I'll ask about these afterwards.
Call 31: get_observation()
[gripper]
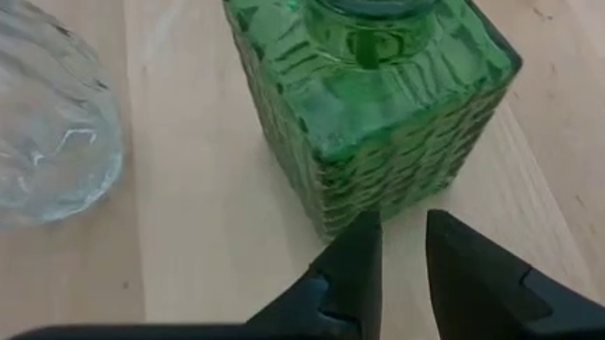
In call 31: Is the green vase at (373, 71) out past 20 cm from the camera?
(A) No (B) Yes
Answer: A
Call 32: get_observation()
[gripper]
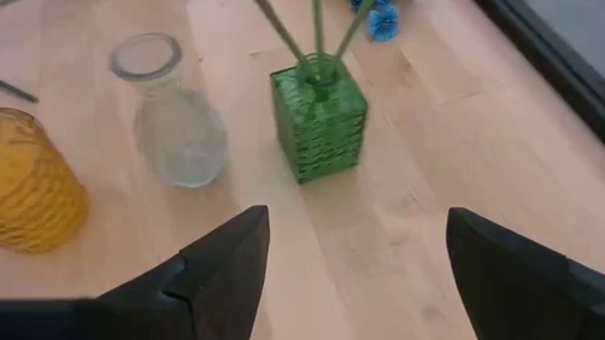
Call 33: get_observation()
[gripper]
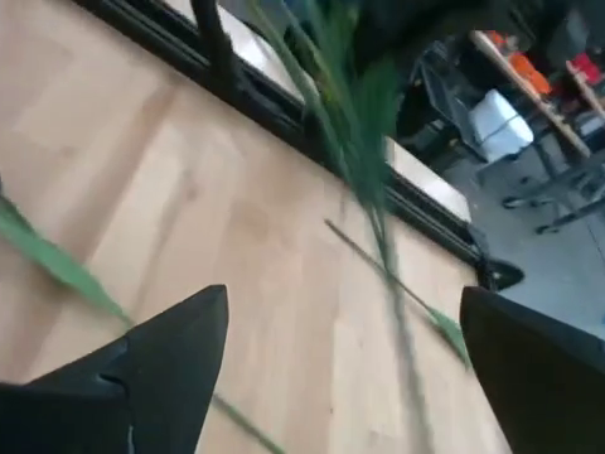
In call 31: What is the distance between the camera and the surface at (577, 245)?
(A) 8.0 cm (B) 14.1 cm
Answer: B
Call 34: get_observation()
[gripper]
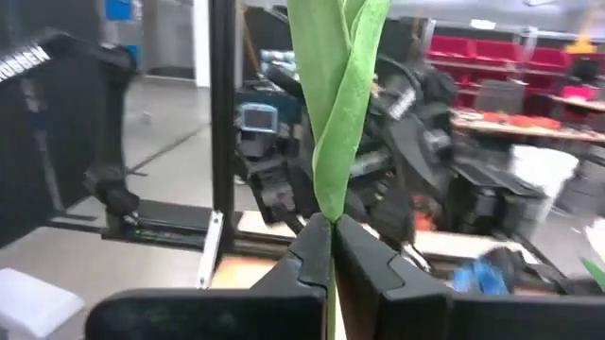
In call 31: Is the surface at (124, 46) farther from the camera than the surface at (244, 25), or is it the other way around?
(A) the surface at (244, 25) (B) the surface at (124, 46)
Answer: B
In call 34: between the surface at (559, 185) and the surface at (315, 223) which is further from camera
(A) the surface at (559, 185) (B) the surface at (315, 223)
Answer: A
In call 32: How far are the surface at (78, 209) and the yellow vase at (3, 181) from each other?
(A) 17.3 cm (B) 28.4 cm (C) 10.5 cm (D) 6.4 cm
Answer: D
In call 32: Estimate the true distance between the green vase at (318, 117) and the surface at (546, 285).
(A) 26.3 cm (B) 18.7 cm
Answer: B
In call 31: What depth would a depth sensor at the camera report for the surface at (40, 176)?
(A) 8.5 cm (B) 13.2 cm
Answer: B
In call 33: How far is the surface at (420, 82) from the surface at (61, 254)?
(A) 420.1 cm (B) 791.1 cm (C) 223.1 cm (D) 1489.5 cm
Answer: C
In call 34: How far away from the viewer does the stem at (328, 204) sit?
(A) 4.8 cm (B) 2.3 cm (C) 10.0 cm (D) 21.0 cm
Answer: C
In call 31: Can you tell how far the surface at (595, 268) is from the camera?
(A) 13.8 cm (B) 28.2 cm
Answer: A
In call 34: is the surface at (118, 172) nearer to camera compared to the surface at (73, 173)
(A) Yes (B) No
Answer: A
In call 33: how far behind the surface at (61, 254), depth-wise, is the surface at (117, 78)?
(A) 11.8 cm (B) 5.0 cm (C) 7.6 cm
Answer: A
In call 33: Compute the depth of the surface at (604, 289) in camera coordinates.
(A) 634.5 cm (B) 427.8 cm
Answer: B
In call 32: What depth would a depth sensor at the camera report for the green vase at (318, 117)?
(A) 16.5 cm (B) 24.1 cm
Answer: B
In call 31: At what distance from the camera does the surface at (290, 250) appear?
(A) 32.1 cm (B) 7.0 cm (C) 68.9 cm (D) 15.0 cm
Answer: D
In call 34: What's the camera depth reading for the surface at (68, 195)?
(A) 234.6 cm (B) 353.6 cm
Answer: A
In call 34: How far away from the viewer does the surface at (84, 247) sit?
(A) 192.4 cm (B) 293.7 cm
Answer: A
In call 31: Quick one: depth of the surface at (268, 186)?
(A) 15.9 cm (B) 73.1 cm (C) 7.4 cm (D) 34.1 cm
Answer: A
